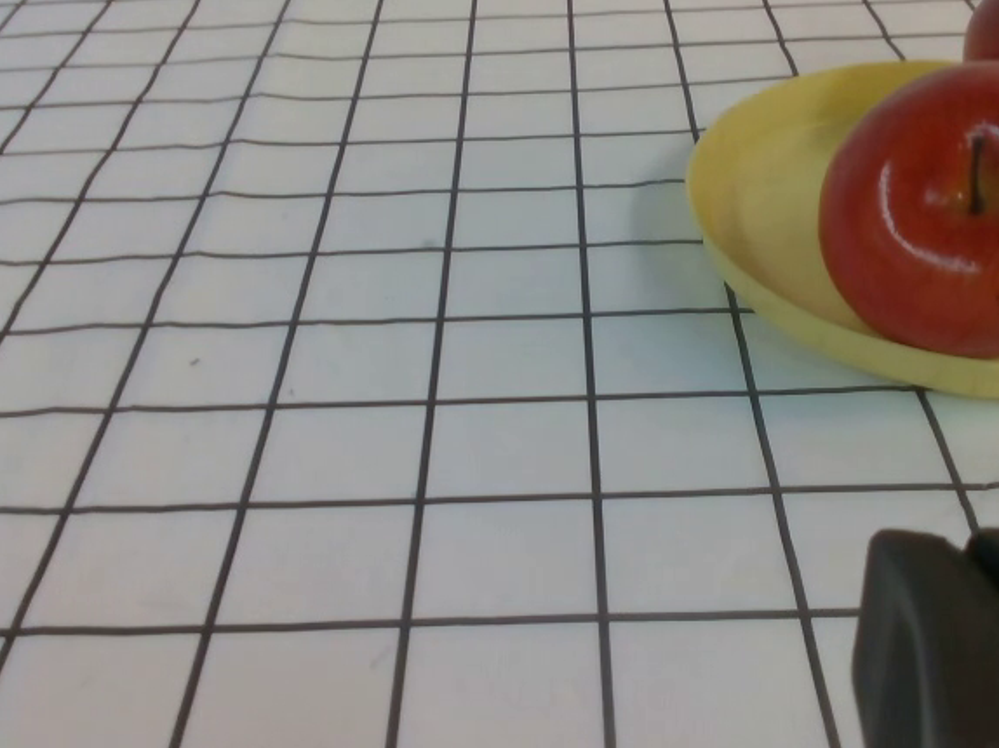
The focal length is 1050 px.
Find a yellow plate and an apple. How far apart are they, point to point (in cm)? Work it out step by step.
Yellow plate: pixel (761, 162), depth ≈ 39.3 cm
Apple: pixel (965, 190), depth ≈ 26.6 cm
Difference in the image plane ≈ 4.2 cm
Depth difference = 39.3 - 26.6 = 12.7 cm
Total distance = √(difference in the image plane² + depth difference²) = √(4.2² + 12.7²) = 13.4 cm
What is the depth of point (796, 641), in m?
0.242
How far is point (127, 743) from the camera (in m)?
0.233
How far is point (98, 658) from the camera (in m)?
0.250
